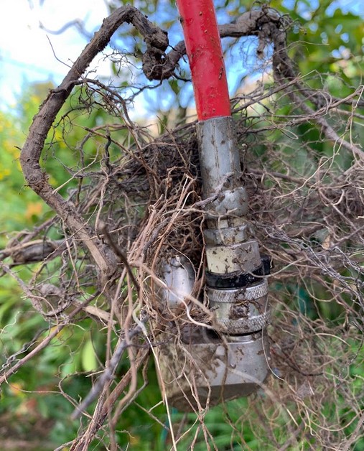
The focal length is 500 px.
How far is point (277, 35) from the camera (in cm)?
29.4
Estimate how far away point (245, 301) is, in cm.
23.9
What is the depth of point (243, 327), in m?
0.240
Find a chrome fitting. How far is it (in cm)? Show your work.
Location: (240, 308)
Edge pixels: (210, 309), (268, 307)
Span in the image = sqrt((268 - 210)^2 + (309 - 307)^2) = 58 px
Real span ≈ 2.8 cm
Distance = focal length * real span / span in the image = 500 * 2.8 / 58 = 24.1 cm
